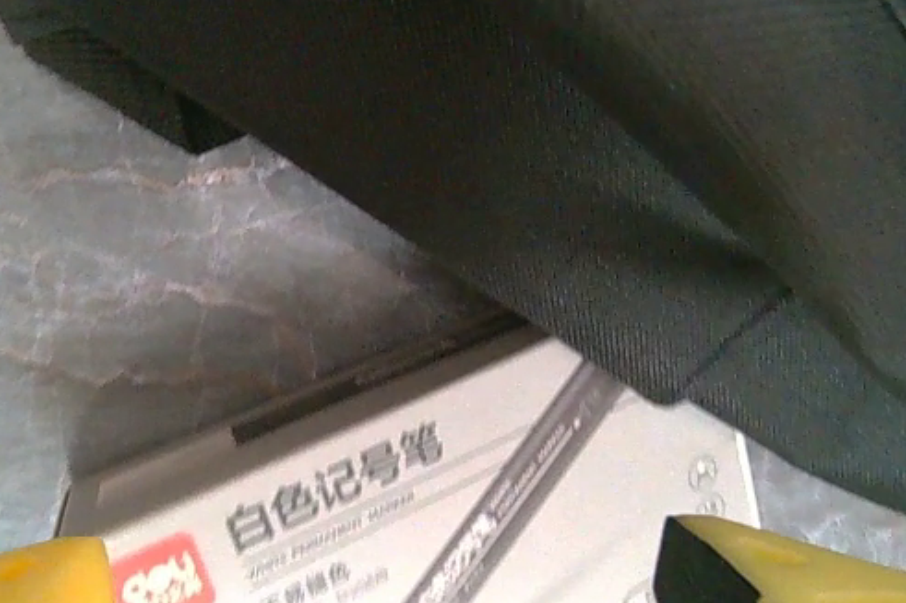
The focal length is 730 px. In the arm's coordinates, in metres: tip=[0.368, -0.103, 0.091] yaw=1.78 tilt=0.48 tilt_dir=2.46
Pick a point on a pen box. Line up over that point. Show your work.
Pen box: at (345, 526)
Going straight down, the gripper lands at: (289, 434)
Error right in the image ~ 0.009 m
Error up in the image ~ -0.018 m
Image right, in the arm's axes = (cos(yaw), sin(yaw)) = (cos(1.78), sin(1.78)) = (-0.208, 0.978)
Image up, in the arm's axes = (-sin(yaw), cos(yaw)) = (-0.978, -0.208)
Move = error right * image right + error up * image up = 0.009 * (-0.208, 0.978) + (-0.018) * (-0.978, -0.208) = (0.016, 0.013) m
New position = tip + move = (0.368, -0.103) + (0.016, 0.013) = (0.384, -0.090) m
Distance to move = sqrt(0.016**2 + 0.013**2) = 0.021 m
Already lined up (within 0.02 m)? 0.021 >= 0.02, so no
